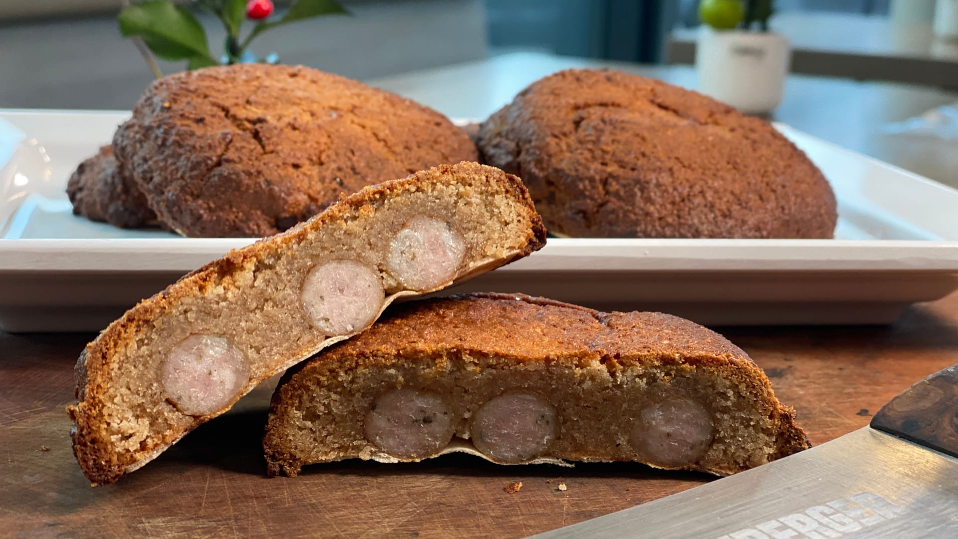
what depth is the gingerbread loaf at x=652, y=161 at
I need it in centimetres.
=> 36.8 cm
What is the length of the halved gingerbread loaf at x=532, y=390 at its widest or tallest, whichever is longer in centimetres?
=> 10.6 cm
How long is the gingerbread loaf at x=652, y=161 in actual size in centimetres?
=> 9.8 cm
